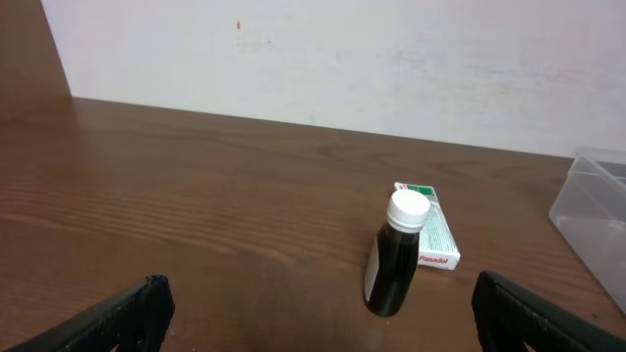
the box at column 588, row 211 sideways distance from gripper:
Right: 12.5 in
the bottle sideways distance from gripper:
Right: 2.4 in
the box at column 588, row 211 z-depth:
14.4 in
forward gap from fingertips along the gripper's axis to the bottle:
4.8 in
